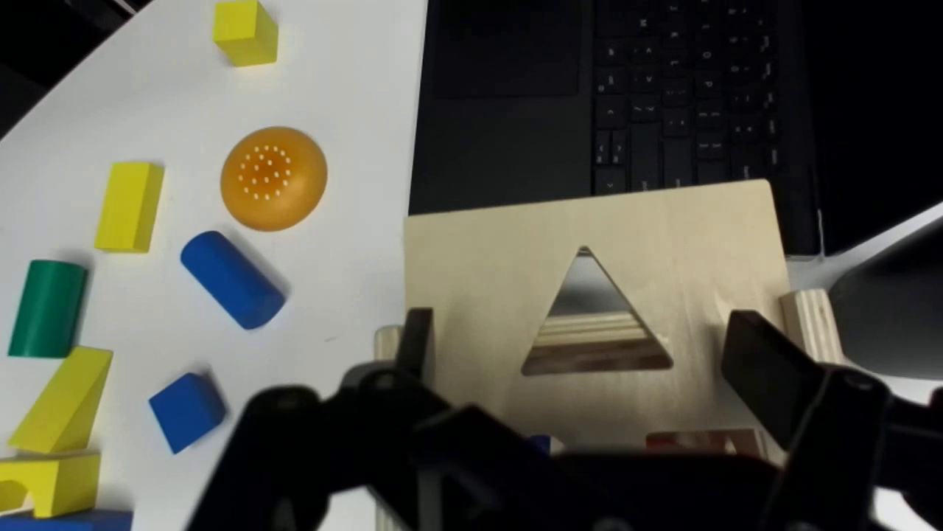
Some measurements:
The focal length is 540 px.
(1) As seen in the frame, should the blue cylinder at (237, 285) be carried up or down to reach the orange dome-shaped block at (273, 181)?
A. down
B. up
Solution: B
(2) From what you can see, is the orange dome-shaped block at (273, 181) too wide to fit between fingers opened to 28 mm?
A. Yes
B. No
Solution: A
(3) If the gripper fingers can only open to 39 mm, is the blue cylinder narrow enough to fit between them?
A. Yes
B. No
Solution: A
